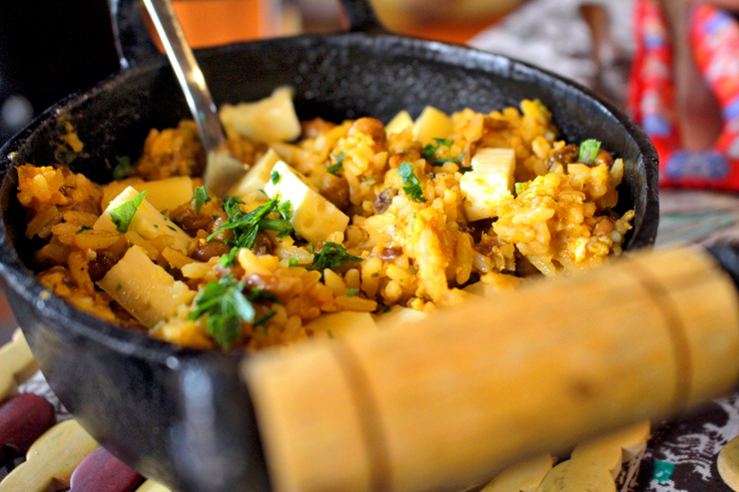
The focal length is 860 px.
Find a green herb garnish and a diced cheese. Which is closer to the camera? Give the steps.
Green herb garnish: at (224, 310), depth ≈ 17.7 cm
Diced cheese: at (145, 287), depth ≈ 19.8 cm
Compare the depths: 17.7 < 19.8
Closer to the camera: green herb garnish
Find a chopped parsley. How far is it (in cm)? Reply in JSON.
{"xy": [251, 225], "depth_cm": 21.8}
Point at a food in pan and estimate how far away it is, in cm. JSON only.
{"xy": [323, 224], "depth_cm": 22.4}
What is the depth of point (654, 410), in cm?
15.0
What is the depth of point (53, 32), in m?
0.24
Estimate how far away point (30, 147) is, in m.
0.22
